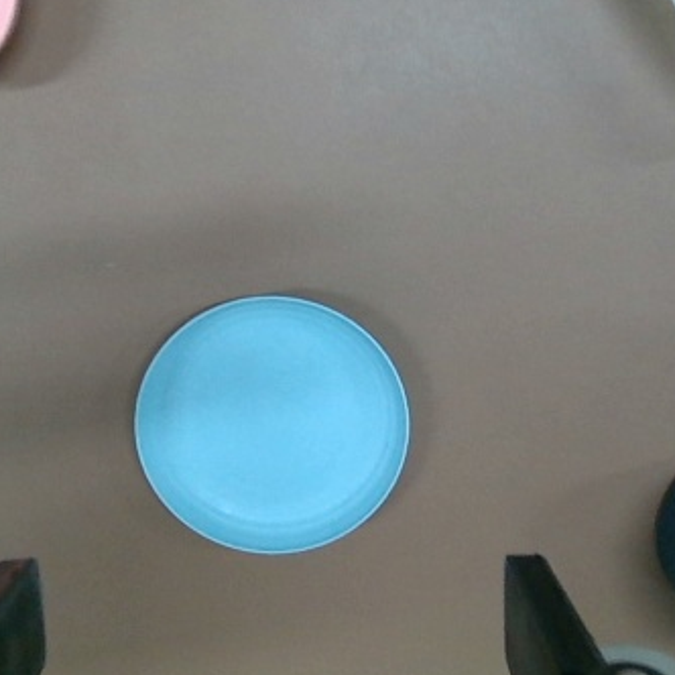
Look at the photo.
Operator: Tell me the distance from the viewpoint to the light blue plate.
Robot: 592 mm
Operator: How wide does the light blue plate measure?
Robot: 201 mm
